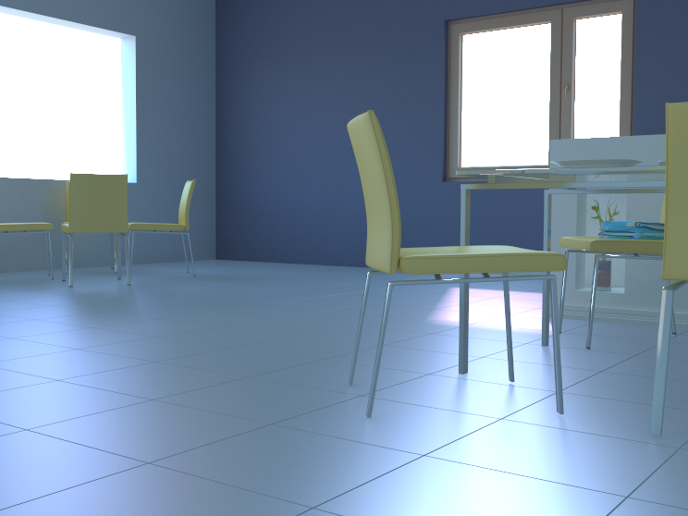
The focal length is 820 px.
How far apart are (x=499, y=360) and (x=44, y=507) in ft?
5.41

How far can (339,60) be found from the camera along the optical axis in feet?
23.0

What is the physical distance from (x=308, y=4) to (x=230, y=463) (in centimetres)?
623

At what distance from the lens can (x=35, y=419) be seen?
1.85 meters

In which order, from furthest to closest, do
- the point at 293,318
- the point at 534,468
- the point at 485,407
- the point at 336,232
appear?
the point at 336,232 > the point at 293,318 > the point at 485,407 > the point at 534,468

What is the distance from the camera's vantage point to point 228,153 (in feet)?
25.6

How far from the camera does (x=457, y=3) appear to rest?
6.35 meters

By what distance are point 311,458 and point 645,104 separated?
15.5 feet

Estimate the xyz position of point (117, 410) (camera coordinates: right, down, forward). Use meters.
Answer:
(-0.54, 0.36, 1.94)

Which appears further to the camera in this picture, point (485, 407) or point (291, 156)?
point (291, 156)

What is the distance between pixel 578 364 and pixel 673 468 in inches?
41.1

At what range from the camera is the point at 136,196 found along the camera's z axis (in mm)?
7141

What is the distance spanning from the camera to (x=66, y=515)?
49.9 inches

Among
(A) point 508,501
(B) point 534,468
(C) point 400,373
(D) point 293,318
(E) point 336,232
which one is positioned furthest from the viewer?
(E) point 336,232

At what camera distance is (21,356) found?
8.65 feet

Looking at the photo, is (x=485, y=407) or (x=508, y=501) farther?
(x=485, y=407)

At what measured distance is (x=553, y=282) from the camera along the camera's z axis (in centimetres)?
189

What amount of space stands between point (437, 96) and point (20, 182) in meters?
3.29

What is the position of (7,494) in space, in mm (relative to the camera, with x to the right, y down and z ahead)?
(-558, 392, 1360)

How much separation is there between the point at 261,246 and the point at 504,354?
16.6 feet

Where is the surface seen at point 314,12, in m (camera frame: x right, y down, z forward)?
(-0.25, -2.15, 7.15)

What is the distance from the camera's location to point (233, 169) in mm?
7783

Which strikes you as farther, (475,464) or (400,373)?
(400,373)
